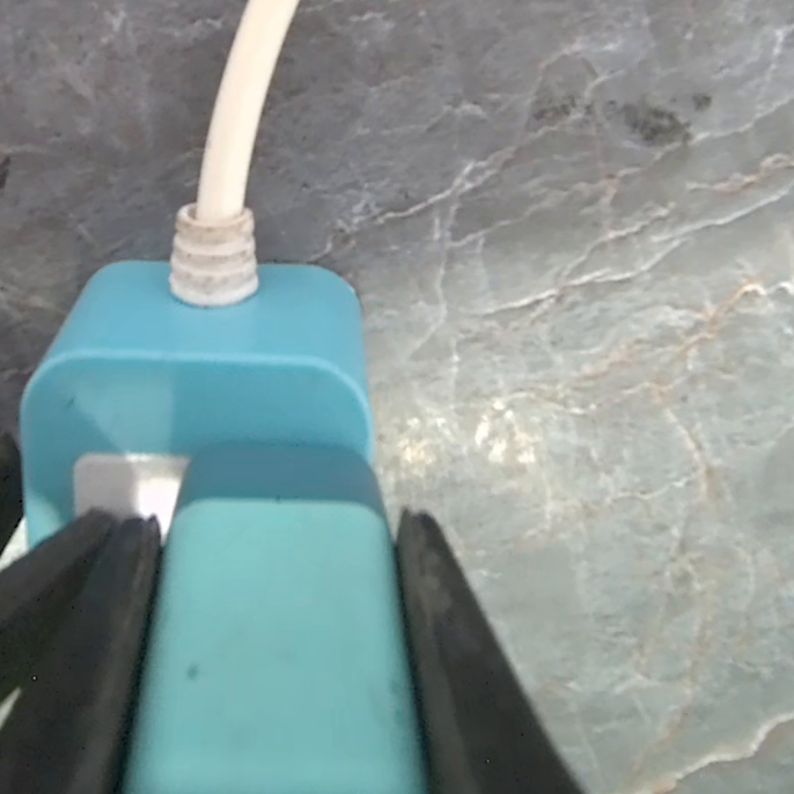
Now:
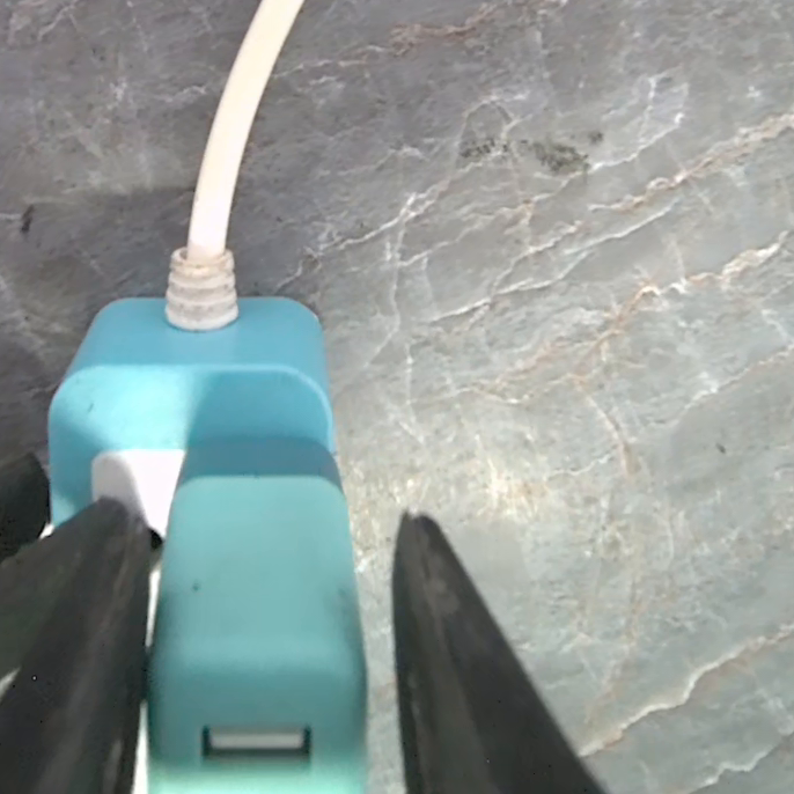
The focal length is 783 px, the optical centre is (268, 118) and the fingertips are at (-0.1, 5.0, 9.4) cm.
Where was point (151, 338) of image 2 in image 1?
[151, 313]
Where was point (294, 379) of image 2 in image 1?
[327, 374]
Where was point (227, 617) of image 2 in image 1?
[235, 724]
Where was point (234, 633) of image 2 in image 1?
[244, 751]
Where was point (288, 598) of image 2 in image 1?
[320, 693]
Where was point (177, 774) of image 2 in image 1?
out of view
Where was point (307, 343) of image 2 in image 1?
[343, 329]
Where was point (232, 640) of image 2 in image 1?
[240, 762]
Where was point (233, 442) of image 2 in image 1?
[249, 448]
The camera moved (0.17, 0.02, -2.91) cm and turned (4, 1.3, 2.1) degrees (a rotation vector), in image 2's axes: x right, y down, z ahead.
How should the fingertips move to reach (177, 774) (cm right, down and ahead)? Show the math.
Same point in image 1: out of view, so can't triangulate
Depth by eye ≈ 8.7 cm
Right of the camera ≈ -1.0 cm
Down from the camera ≈ 6.8 cm
Offset = (right, down, depth) - fingertips = (-1.0, 6.8, 8.7) - (-0.1, 5.0, 9.4) = (-0.9, 1.8, -0.7) cm
Would closing now pinch that exact spot? maybe
